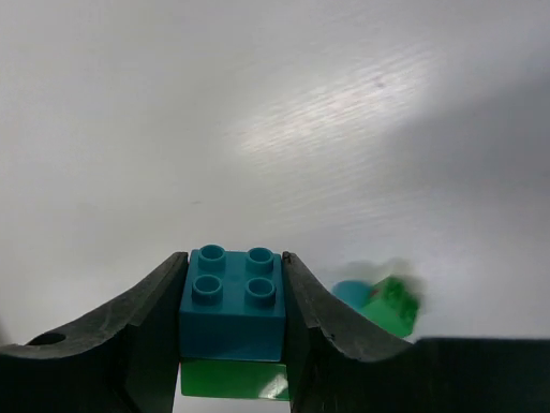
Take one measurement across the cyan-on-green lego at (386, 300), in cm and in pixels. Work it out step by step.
True span: about 3.4 cm
Edge pixels: (371, 292), (415, 317)
Span in the image = sqrt((415 - 371)^2 + (317 - 292)^2) = 51 px
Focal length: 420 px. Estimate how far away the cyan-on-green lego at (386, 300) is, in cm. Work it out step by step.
Depth = focal length * true span / span in the image = 420 * 3.4 / 51 = 28.0 cm
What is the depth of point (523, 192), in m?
0.241
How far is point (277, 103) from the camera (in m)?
0.290
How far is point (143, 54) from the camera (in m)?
0.324
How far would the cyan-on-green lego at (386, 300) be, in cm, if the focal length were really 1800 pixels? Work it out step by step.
Depth = focal length * true span / span in the image = 1800 * 3.4 / 51 = 120.0 cm
